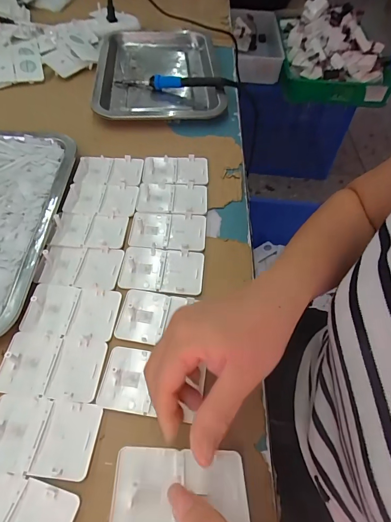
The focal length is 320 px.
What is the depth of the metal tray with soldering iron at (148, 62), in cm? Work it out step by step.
Edge pixels: (94, 86), (225, 86)
Actual size parallel to the image plane ~ 23.7 cm
Size in the image = 225 - 94 = 131 px
Depth = focal length * actual size / size in the image = 320 * 23.7 / 131 = 57.9 cm
